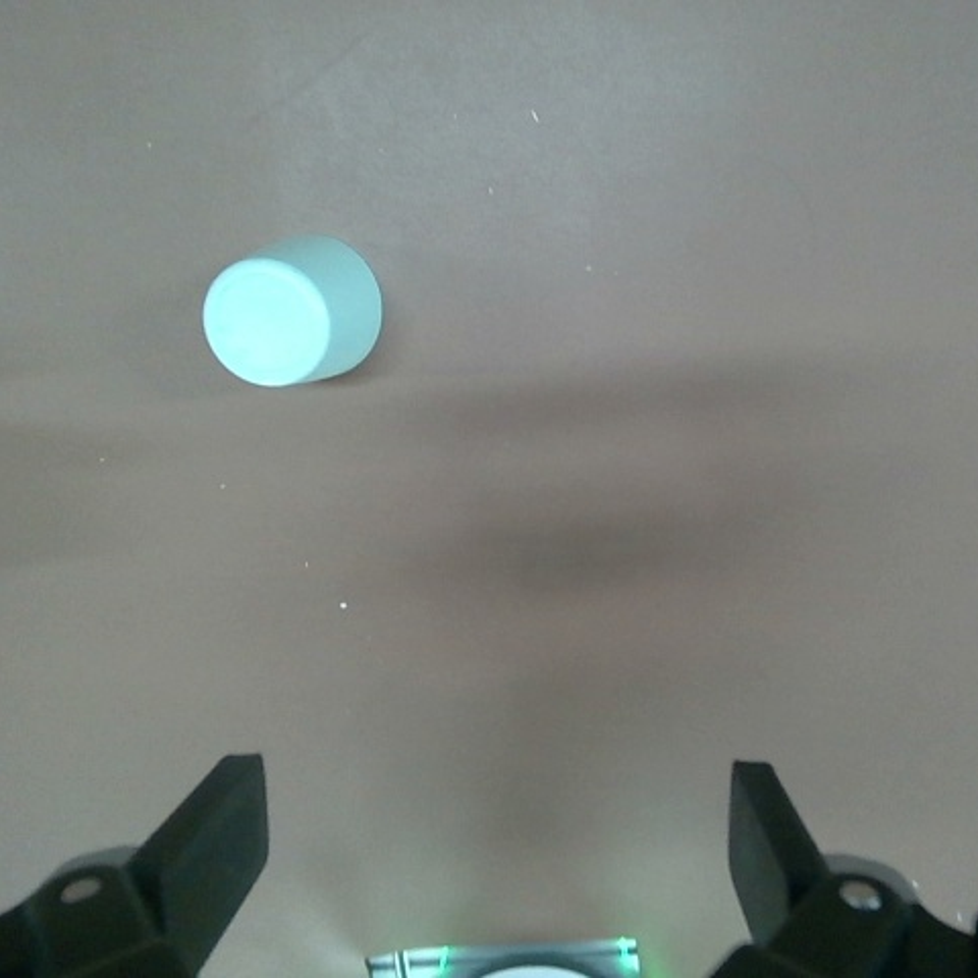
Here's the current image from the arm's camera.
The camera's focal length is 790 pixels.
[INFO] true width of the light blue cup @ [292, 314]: 6 centimetres
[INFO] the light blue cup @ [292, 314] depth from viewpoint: 35 centimetres
